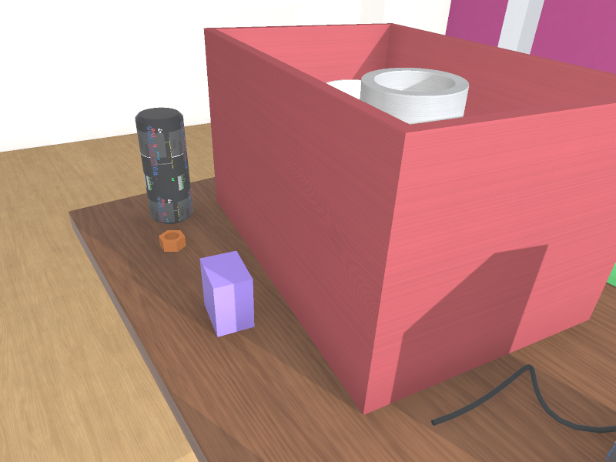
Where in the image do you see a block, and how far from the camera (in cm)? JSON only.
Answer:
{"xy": [228, 292], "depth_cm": 39.1}

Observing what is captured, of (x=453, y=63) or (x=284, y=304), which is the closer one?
(x=284, y=304)

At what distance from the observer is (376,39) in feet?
2.02

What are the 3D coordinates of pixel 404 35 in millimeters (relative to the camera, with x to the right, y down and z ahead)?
(124, -252, 591)

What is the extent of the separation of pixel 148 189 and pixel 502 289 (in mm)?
410

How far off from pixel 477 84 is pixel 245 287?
1.096 feet

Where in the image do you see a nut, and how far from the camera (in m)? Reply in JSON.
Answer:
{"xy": [172, 240], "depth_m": 0.519}

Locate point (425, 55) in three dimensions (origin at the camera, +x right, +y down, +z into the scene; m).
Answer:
(0.144, -0.216, 0.564)

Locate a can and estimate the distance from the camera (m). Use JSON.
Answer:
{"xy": [165, 164], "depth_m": 0.531}

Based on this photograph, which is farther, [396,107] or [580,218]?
[396,107]

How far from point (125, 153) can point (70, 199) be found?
589 mm

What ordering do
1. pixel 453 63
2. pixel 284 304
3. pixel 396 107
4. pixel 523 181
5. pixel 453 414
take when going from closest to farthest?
pixel 523 181, pixel 453 414, pixel 396 107, pixel 284 304, pixel 453 63

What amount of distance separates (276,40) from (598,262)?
0.42 meters

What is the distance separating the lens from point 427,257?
0.29m

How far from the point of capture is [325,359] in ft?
1.29

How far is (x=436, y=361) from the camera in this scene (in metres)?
0.36

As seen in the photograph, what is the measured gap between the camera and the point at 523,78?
1.473 ft

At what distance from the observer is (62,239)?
1.88m

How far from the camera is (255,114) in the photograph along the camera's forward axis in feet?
1.40

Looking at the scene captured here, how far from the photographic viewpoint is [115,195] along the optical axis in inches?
87.34
